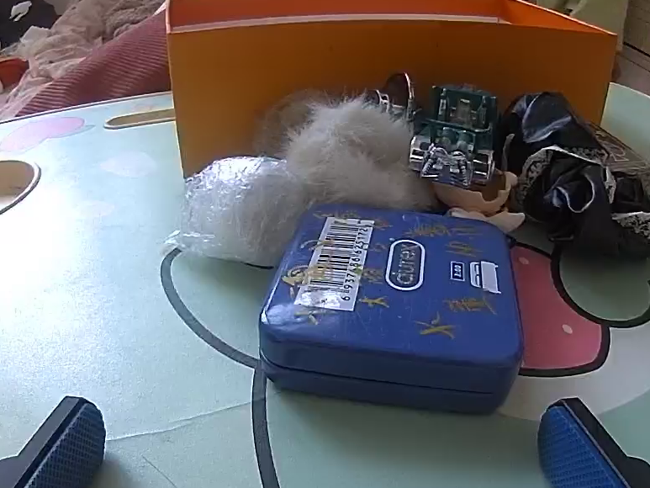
Is the blue tin at (398, 309) wider than 50 mm in width? True or false?
Answer: True
From the camera's view, to reach the orange box at (239, 50), which way must the blue tin at (398, 309) travel horizontally?
Answer: Left
does moving the orange box at (239, 50) to the blue tin at (398, 309) mean bringing it closer to the camera or farther from the camera?
Answer: Closer
When the blue tin at (398, 309) is moved to the orange box at (239, 50), is the motion up or down in the image?
Answer: Up
